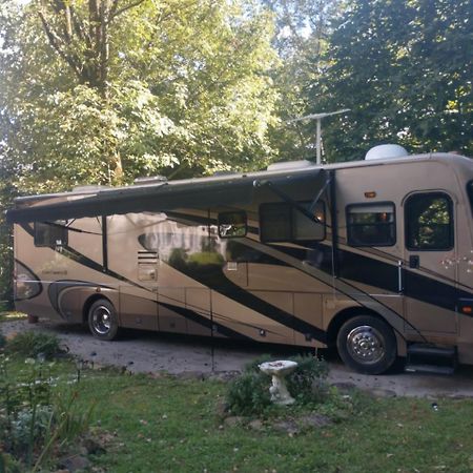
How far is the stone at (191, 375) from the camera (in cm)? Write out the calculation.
Endpoints: (176, 374), (206, 376)
Actual size ≈ 39.8 cm
Size in pixels = √((206 - 176)² + (376 - 374)²) = 30 px
Focal length ≈ 610 px
Depth = focal length × actual size / size in pixels = 610 × 39.8 / 30 = 809.3 cm
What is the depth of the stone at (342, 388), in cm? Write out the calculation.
Endpoints: (333, 385), (355, 387)
Actual size ≈ 26.0 cm
Size in pixels = √((355 - 333)² + (387 - 385)²) = 22 px
Depth = focal length × actual size / size in pixels = 610 × 26.0 / 22 = 720.9 cm
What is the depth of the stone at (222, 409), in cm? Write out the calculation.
Endpoints: (220, 401), (223, 418)
Actual size ≈ 17.4 cm
Size in pixels = √((223 - 220)² + (418 - 401)²) = 17 px
Depth = focal length × actual size / size in pixels = 610 × 17.4 / 17 = 624.4 cm
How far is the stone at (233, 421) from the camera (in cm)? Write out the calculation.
Endpoints: (223, 422), (242, 422)
Actual size ≈ 17.4 cm
Size in pixels = 242 - 223 = 19 px
Depth = focal length × actual size / size in pixels = 610 × 17.4 / 19 = 558.6 cm
